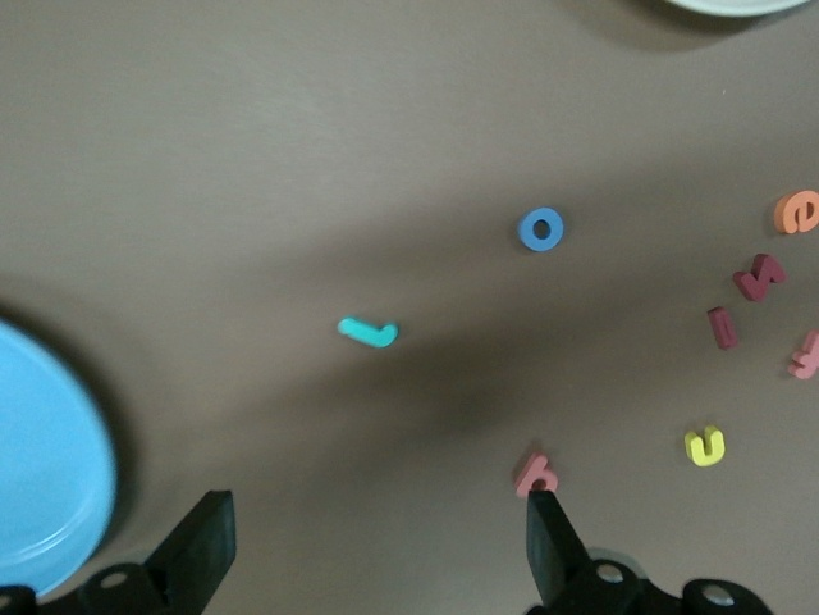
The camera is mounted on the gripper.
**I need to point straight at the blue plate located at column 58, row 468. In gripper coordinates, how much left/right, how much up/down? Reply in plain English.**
Aligning the claw with the blue plate located at column 58, row 468 in gripper coordinates takes 202mm left and 41mm down.

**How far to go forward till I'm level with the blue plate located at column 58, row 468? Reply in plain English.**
The gripper's remaining advance to be level with the blue plate located at column 58, row 468 is 126mm.

